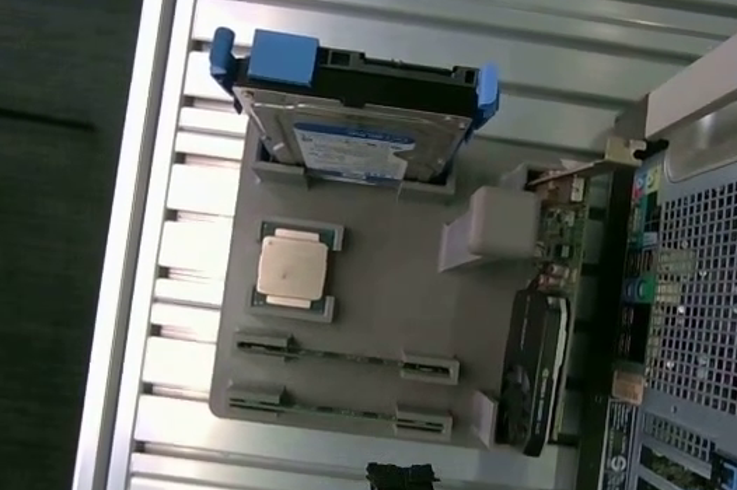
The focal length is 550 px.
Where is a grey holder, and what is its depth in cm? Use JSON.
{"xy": [390, 289], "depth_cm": 37.1}
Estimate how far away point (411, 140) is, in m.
0.262
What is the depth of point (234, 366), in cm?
36.9
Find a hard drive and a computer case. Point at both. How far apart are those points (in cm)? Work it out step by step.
Hard drive: at (349, 133), depth ≈ 26.5 cm
Computer case: at (733, 289), depth ≈ 25.8 cm
Offset across the image ≈ 19.6 cm
Depth offset = 26.5 - 25.8 = 0.7 cm
Distance = sqrt(offset across the image^2 + depth offset^2) = sqrt(19.6^2 + 0.7^2) = 19.6 cm
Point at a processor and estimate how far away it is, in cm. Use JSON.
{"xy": [289, 269], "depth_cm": 35.7}
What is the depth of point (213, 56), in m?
0.216
